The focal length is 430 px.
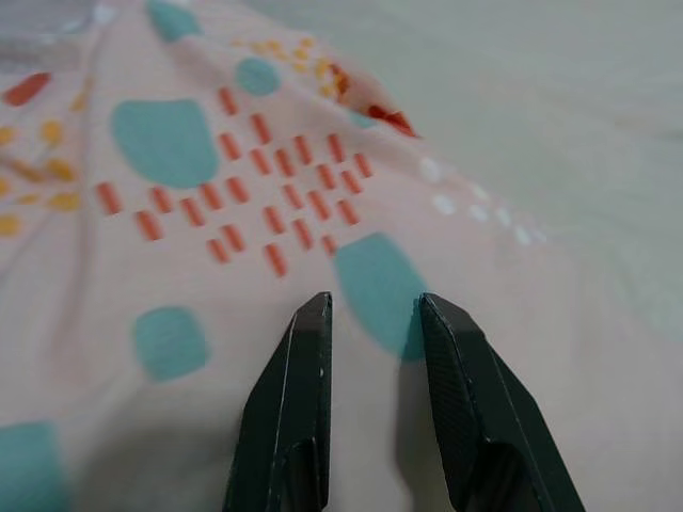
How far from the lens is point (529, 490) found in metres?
0.063

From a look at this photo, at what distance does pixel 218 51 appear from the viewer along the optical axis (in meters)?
0.128

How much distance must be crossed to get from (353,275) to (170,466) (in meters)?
0.061

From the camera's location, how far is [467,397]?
0.075 m

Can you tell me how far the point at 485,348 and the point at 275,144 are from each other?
0.082 m

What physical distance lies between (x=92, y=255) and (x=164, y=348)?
27 millimetres

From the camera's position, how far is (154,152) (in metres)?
0.112

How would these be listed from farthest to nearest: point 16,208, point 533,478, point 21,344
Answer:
point 16,208, point 21,344, point 533,478

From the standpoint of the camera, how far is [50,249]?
10.0 centimetres

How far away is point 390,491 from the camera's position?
3.64 inches

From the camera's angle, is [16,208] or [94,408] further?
[16,208]

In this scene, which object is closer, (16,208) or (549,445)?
(549,445)

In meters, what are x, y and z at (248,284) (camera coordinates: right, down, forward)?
(-0.022, 0.008, 0.104)

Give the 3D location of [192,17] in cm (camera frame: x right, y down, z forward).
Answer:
(-4.6, -7.3, 13.5)

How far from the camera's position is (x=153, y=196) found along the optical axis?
4.20 inches

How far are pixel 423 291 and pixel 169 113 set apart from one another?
85 millimetres

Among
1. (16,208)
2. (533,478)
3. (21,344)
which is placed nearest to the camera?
(533,478)

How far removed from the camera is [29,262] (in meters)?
0.098

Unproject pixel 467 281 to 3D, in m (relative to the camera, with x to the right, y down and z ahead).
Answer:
(0.041, 0.010, 0.142)

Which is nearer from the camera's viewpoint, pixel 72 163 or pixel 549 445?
pixel 549 445

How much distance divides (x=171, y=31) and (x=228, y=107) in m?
0.030

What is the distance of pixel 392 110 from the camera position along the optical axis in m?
0.166
